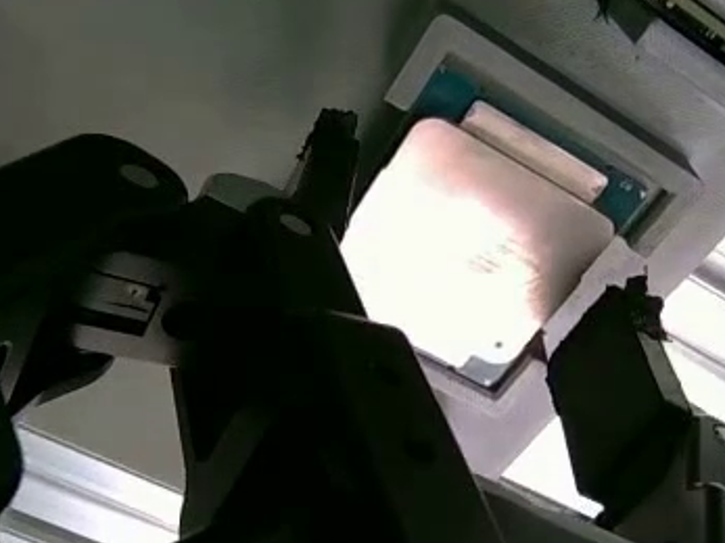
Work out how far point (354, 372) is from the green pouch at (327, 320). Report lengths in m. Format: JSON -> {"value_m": null}
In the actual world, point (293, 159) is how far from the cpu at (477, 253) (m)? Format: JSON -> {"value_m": 0.040}
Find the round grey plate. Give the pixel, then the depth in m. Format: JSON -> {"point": null, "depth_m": null}
